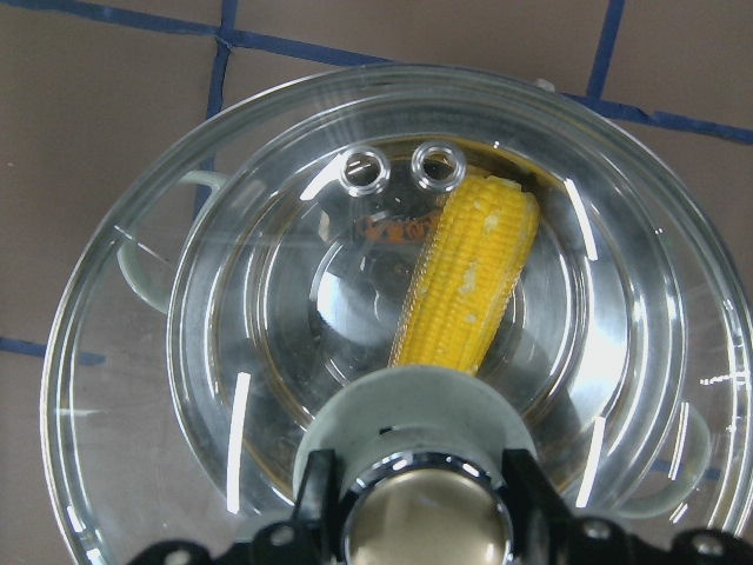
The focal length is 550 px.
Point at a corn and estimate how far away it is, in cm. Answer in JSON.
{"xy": [468, 267], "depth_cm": 27.8}
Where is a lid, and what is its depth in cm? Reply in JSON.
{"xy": [618, 356], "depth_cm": 25.4}
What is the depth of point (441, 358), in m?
0.285
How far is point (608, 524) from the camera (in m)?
0.110
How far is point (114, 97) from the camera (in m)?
0.364
